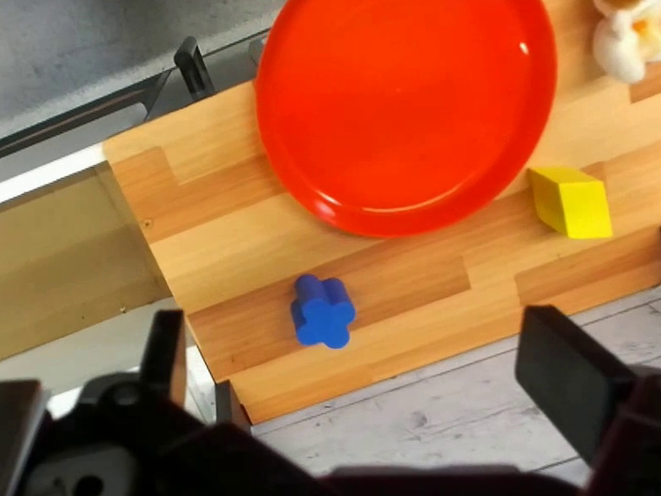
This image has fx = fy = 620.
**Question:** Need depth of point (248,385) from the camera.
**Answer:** 46.2 centimetres

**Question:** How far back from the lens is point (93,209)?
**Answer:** 48.7 centimetres

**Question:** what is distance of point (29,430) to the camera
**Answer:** 9.6 centimetres

